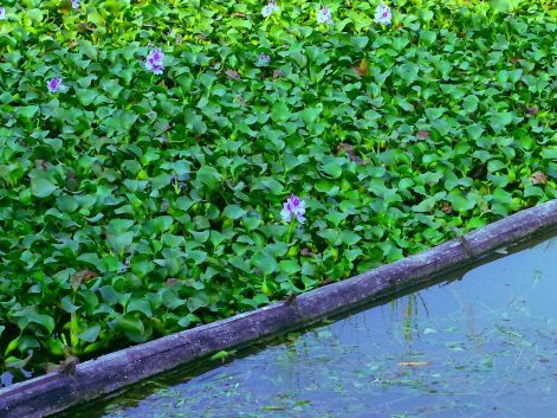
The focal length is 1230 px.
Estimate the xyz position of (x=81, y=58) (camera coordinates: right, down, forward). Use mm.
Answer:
(-946, -719, 5912)

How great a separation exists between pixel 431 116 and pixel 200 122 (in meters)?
1.11

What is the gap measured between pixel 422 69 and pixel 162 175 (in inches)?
72.0

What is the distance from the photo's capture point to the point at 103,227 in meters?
4.47

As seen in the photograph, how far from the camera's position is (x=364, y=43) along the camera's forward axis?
634 cm

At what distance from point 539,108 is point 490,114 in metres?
0.39

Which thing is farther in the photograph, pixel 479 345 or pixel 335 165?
pixel 335 165

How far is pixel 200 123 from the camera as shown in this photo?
5258mm

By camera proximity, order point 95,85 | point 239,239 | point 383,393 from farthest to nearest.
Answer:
point 95,85 → point 239,239 → point 383,393

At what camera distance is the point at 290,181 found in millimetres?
5000

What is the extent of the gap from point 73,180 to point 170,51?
1494mm

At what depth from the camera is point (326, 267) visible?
449cm

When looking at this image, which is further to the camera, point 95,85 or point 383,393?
point 95,85

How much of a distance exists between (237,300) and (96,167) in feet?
3.28

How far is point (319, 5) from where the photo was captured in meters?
6.87

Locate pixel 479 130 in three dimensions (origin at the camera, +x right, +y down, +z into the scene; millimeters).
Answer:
(903, -351, 5535)

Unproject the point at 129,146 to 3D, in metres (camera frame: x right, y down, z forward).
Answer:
(-0.61, -0.26, 5.04)

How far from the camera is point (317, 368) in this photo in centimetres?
394

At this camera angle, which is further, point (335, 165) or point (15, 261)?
point (335, 165)

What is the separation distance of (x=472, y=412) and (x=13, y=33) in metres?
3.50

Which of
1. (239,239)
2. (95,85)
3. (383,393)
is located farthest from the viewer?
(95,85)

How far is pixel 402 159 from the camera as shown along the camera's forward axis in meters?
5.29

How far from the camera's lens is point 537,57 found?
6.40 meters
